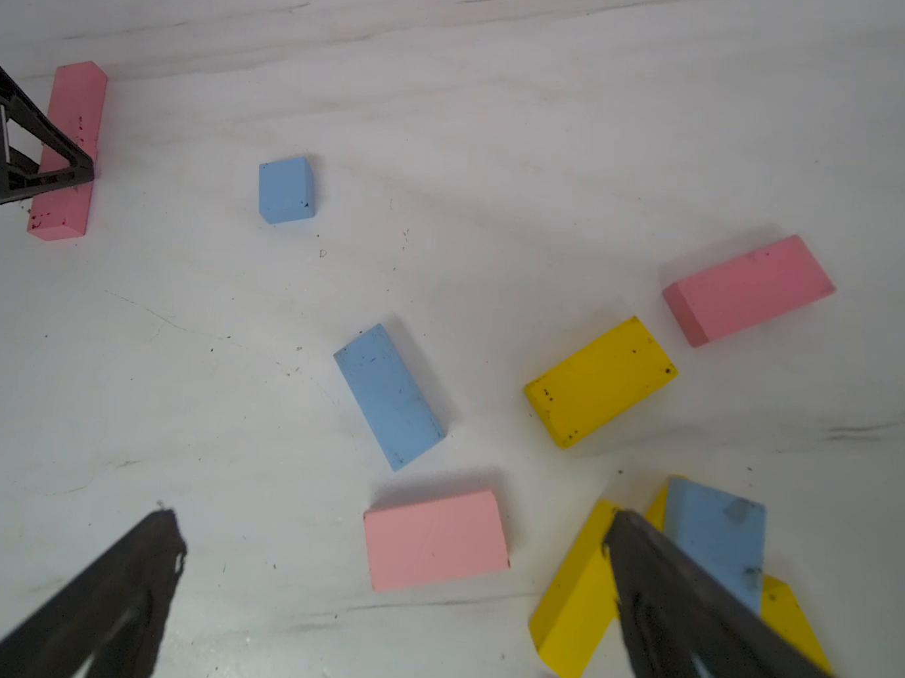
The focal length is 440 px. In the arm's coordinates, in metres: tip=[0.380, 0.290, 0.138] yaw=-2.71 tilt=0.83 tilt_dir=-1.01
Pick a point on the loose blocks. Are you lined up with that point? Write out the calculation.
Loose blocks: pixel (601, 383)
Spot straight below the gripper: (425, 503)
Gap right in the picture ≈ 0.081 m
Gap up in the picture ≈ 0.049 m
Picture right, in the arm's axes = (cos(yaw), sin(yaw)) = (cos(-2.71), sin(-2.71)) = (-0.908, -0.418)
Picture up, in the arm's axes = (-sin(yaw), cos(yaw)) = (0.418, -0.908)
Move = gap right × picture right + gap up × picture up = 0.081 × (-0.908, -0.418) + 0.049 × (0.418, -0.908) = (-0.053, -0.078) m
New position = tip + move = (0.380, 0.290) + (-0.053, -0.078) = (0.327, 0.212) m
Distance to move = √((-0.053)² + (-0.078)²) = 0.094 m
Lined up (within 0.02 m)? 0.094 ≥ 0.02, so no
